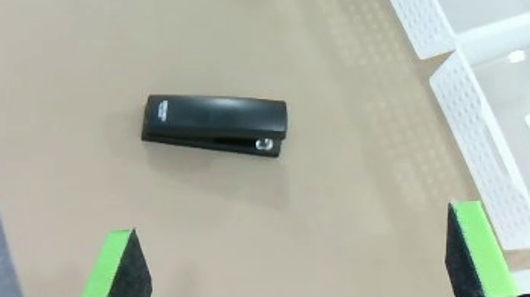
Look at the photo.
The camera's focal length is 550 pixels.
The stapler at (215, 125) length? roughly 11.3 cm
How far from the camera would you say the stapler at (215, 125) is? roughly 42.7 cm
